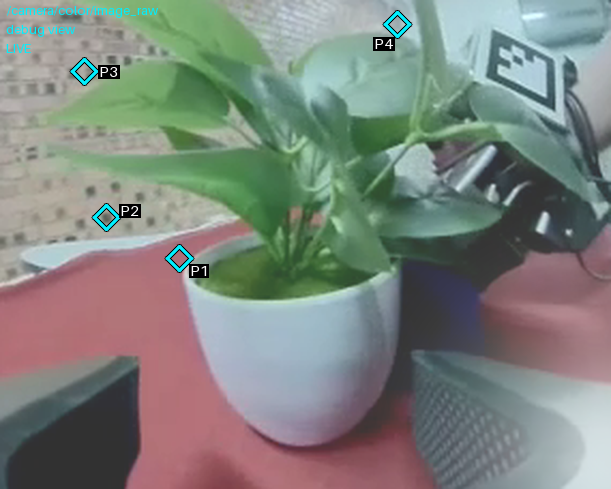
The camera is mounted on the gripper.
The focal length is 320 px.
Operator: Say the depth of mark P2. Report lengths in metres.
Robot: 1.325
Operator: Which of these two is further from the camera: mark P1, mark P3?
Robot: mark P3
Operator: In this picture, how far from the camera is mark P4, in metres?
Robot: 3.678
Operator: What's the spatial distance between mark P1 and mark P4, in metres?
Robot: 4.588
